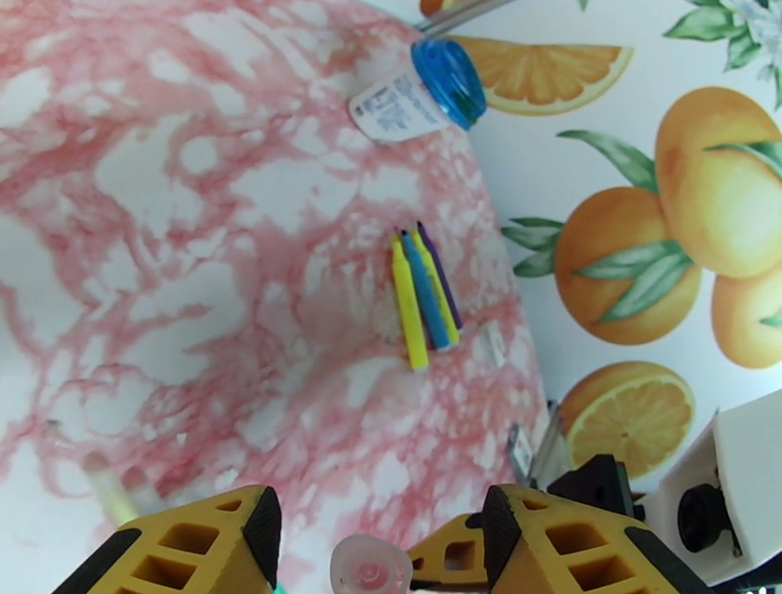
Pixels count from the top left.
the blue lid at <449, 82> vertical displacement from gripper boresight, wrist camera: up 0.11 m
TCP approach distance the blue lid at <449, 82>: 0.30 m
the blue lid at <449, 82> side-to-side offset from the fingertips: right 0.06 m
